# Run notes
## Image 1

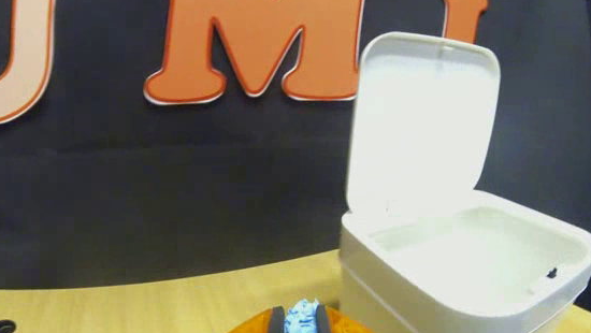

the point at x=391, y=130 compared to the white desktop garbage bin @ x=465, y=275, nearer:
point at x=391, y=130
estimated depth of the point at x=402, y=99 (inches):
11.5
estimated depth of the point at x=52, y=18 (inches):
13.2
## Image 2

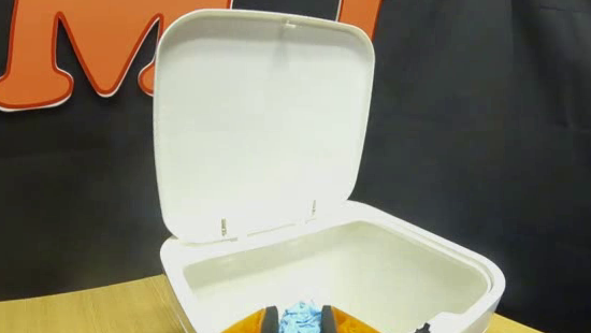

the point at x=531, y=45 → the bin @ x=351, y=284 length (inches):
28.4
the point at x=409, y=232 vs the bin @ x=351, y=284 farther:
bin @ x=351, y=284
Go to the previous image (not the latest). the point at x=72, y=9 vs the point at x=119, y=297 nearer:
point at x=72, y=9
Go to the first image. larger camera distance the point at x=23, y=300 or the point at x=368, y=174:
point at x=23, y=300
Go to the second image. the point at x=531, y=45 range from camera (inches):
24.3
